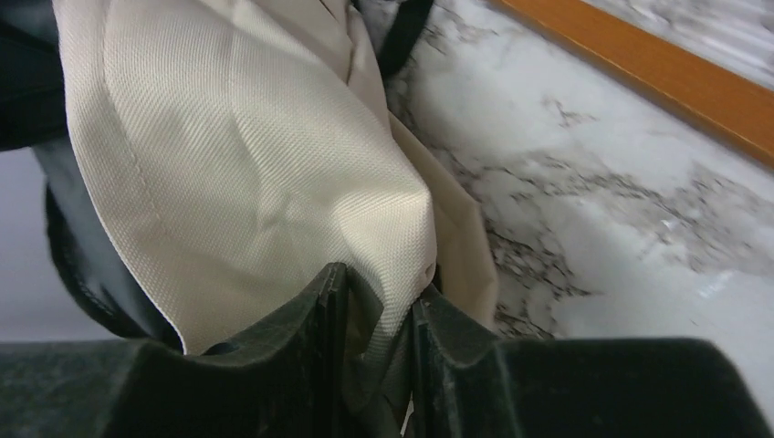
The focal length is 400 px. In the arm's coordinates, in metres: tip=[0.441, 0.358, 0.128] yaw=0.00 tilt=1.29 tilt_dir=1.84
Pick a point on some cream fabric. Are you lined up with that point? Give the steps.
Cream fabric: pixel (254, 180)
Where the gripper would land if it went straight down: (511, 295)
Offset right in the picture ≈ -0.020 m
Offset up in the picture ≈ 0.030 m
Picture right, in the arm's axes = (cos(yaw), sin(yaw)) = (cos(0.00), sin(0.00)) = (1.000, 0.000)
Picture up, in the arm's axes = (-sin(yaw), cos(yaw)) = (0.000, 1.000)
Move = offset right × picture right + offset up × picture up = -0.020 × (1.000, 0.000) + 0.030 × (0.000, 1.000) = (-0.020, 0.030) m
New position = tip + move = (0.441, 0.358) + (-0.020, 0.030) = (0.421, 0.388) m
Distance to move = √((-0.020)² + 0.030²) = 0.036 m
Lined up (within 0.02 m)? 0.036 ≥ 0.02, so no
